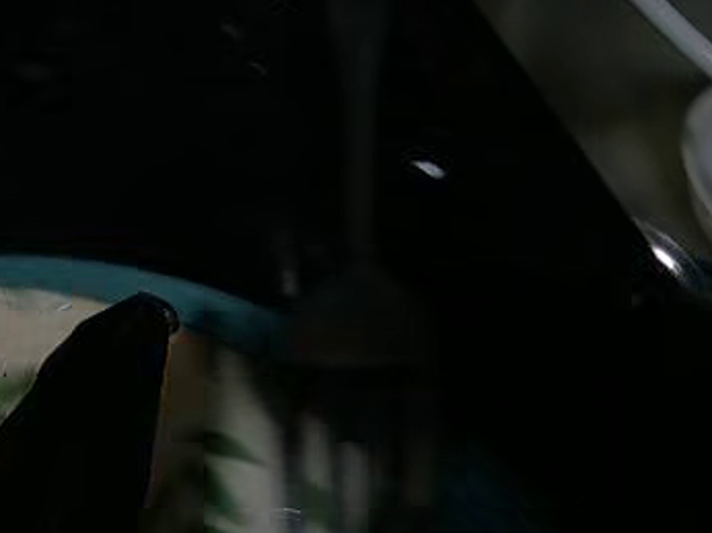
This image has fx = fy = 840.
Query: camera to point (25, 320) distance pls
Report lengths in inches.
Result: 5.3 inches
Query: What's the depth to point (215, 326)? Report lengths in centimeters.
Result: 13.4 centimeters
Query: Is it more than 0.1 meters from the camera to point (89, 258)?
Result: yes
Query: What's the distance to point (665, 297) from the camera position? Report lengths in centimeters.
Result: 9.9 centimeters
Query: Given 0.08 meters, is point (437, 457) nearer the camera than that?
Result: no
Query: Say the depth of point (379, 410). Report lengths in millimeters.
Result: 127 millimeters
